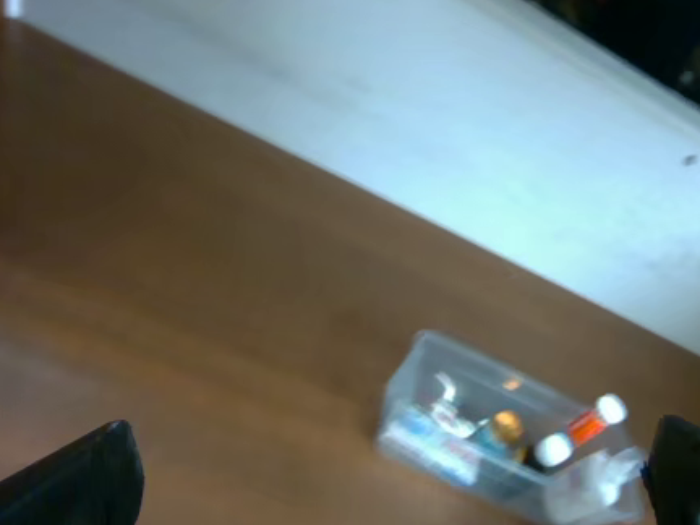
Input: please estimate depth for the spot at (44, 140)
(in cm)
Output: 71 cm
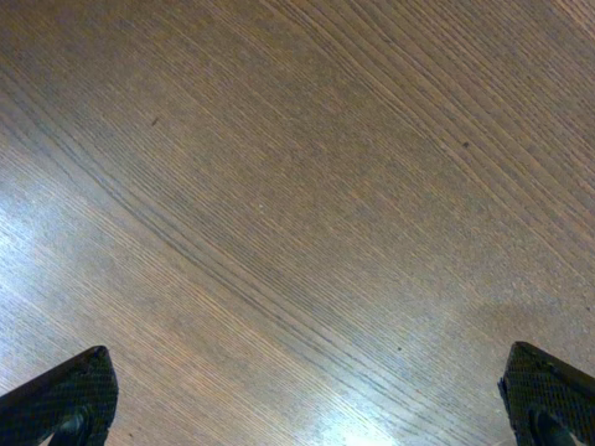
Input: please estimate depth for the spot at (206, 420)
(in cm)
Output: 31 cm
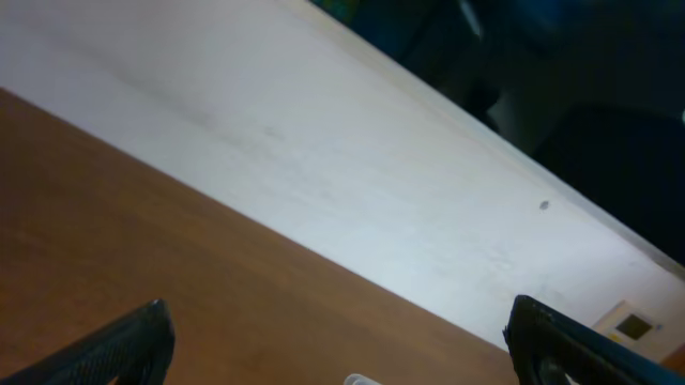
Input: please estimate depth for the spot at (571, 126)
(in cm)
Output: 64 cm
